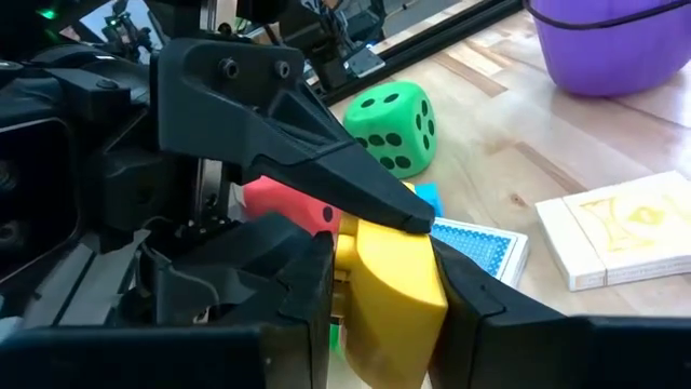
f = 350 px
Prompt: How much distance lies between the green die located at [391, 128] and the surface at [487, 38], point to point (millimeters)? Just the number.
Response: 328

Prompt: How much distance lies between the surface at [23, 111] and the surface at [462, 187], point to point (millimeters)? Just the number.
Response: 313

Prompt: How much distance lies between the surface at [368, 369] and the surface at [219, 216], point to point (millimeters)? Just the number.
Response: 87

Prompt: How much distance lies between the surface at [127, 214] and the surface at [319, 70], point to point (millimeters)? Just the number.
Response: 492

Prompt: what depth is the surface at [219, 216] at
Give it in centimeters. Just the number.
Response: 14.4

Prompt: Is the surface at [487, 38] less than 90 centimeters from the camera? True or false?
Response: True

